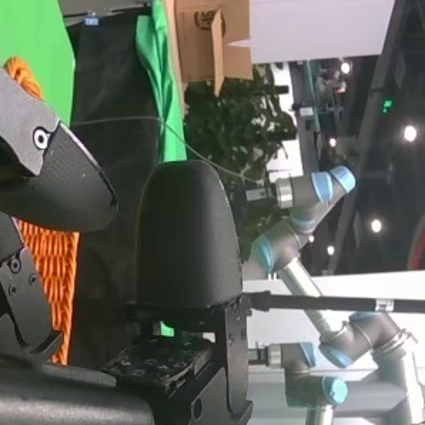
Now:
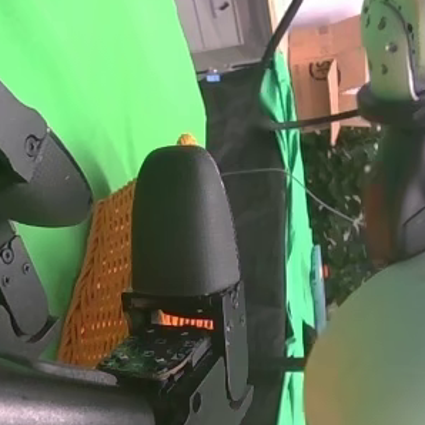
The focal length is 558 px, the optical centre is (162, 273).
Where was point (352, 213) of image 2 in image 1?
[239, 164]
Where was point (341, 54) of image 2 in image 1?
[226, 5]
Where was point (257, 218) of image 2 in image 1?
[130, 165]
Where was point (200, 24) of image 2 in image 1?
out of view
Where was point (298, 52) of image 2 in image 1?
out of view
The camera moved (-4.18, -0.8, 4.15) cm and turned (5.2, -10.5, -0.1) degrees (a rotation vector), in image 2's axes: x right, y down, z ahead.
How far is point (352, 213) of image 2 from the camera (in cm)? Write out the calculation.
Same point in image 1: (239, 164)
Lens distortion: small
With the camera's turn undone = (239, 164) rotated by (-5.2, 10.5, 0.1) degrees = (346, 213)
Parallax in x = 346 - 352 = -6 px, too small to triangulate
Depth ~ 393.1 cm
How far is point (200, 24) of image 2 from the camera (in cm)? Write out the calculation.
Same point in image 1: out of view, so can't triangulate
Depth ~ 204.5 cm
